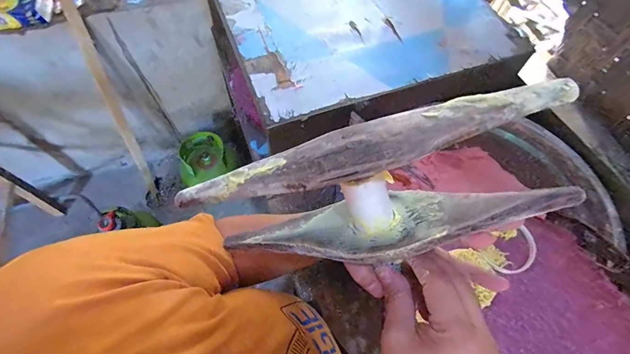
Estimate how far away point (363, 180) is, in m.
0.204
